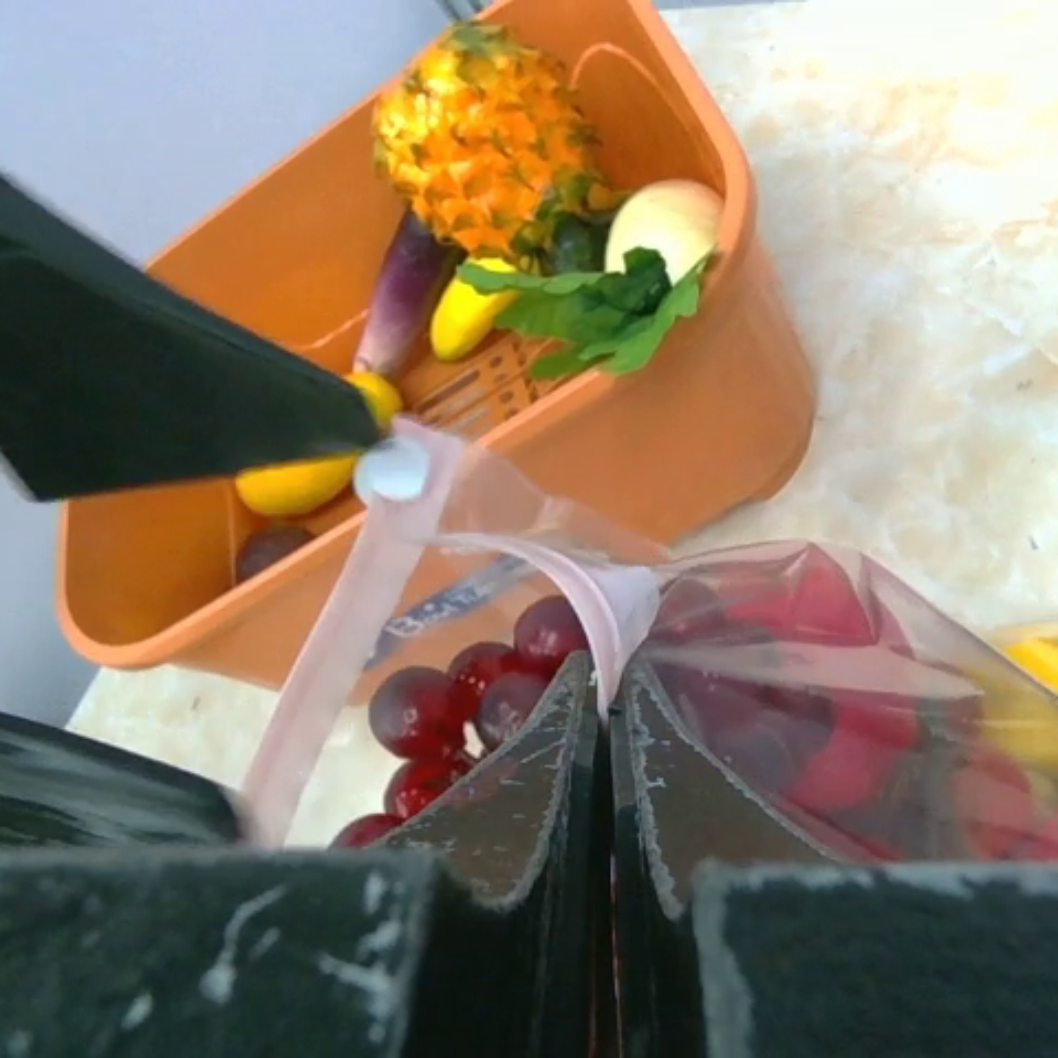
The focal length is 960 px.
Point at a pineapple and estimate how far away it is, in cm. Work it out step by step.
Position in the image: (486, 142)
Opposite edges: (413, 64), (566, 217)
Span in the image = √((566 - 413)² + (217 - 64)²) = 216 px
True span ≈ 9.5 cm
Distance = focal length × true span / span in the image = 960 × 9.5 / 216 = 42.2 cm
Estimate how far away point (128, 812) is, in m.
0.109
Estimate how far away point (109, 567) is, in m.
0.489
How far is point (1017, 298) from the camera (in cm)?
48.0
